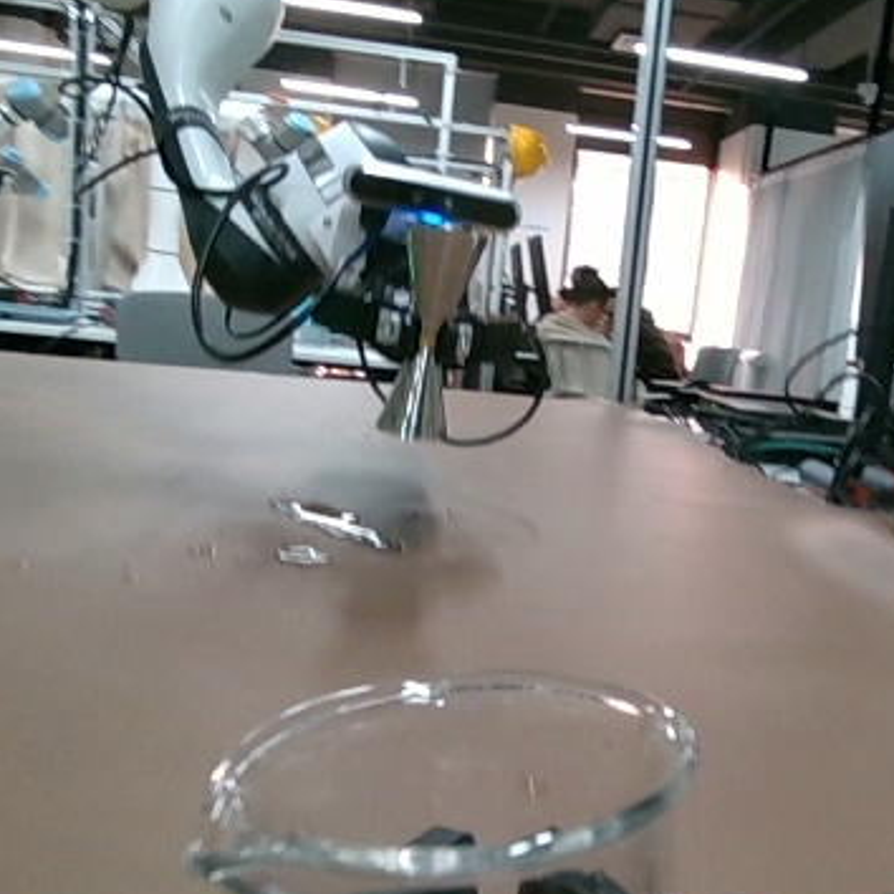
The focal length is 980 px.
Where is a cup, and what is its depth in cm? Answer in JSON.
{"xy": [443, 852], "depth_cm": 10.3}
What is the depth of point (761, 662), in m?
0.449
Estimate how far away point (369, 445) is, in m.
0.984
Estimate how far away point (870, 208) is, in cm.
140.6
